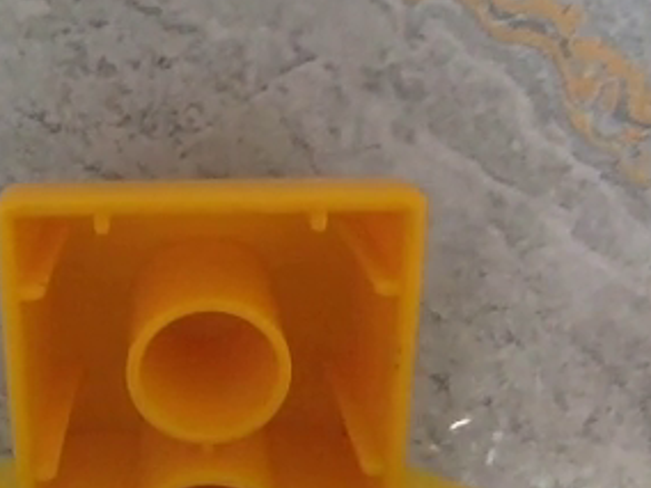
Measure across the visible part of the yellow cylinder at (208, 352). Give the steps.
Physical span ≈ 1.7 cm
Endpoints: (208, 241), (208, 441)
Apparent span = 441 - 241 = 200 px
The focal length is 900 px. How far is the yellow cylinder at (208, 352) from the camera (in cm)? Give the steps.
Distance from the camera = focal length * physical span / apparent span = 900 * 1.7 / 200 = 7.7 cm
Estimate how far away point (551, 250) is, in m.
0.09
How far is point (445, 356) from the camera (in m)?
0.10
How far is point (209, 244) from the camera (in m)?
0.08
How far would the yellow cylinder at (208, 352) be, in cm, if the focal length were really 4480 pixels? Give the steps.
Distance from the camera = focal length * physical span / apparent span = 4480 * 1.7 / 200 = 38.1 cm
